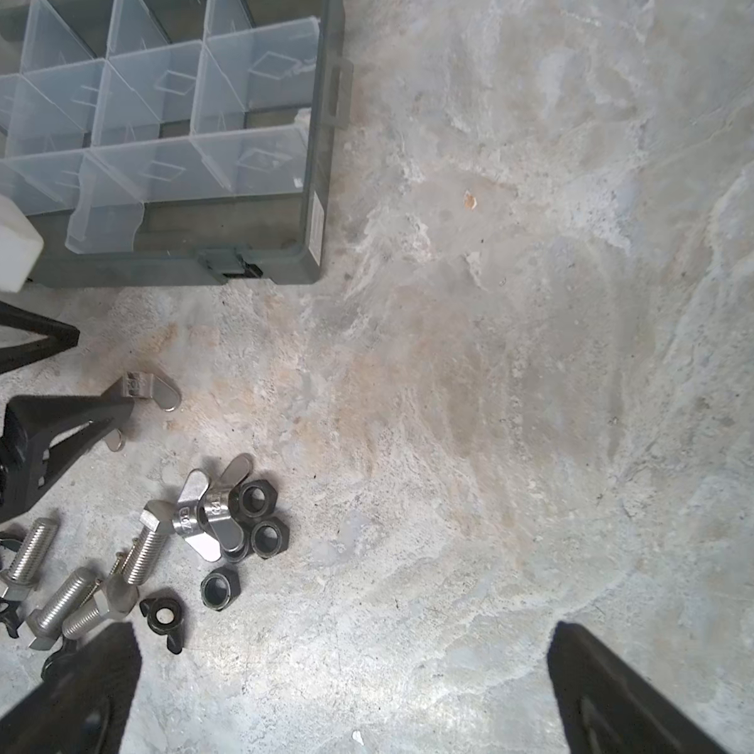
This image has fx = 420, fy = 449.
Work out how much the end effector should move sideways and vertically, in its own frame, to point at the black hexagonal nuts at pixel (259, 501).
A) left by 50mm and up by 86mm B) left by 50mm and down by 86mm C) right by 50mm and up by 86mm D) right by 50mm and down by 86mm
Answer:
B)
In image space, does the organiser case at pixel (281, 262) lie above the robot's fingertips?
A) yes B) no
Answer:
A)
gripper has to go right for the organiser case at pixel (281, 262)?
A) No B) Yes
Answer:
A)
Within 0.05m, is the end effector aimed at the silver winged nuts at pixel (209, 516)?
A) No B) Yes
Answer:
A)
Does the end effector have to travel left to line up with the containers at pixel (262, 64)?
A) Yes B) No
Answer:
A)
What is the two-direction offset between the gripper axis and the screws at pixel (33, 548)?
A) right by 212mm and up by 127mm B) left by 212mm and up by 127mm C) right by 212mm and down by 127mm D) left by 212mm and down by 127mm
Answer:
D)
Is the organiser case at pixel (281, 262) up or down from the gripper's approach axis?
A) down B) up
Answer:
B)
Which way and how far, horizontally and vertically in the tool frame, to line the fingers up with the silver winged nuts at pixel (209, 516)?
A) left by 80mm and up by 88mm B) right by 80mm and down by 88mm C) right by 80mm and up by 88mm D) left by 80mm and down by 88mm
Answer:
D)
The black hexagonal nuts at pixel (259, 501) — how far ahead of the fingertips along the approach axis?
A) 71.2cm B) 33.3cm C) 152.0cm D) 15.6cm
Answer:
D)
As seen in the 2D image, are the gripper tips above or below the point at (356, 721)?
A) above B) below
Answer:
A)
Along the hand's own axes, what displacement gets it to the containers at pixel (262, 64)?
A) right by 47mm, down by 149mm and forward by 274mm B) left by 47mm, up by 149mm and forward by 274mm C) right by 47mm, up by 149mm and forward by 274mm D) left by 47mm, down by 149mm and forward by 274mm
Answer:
B)
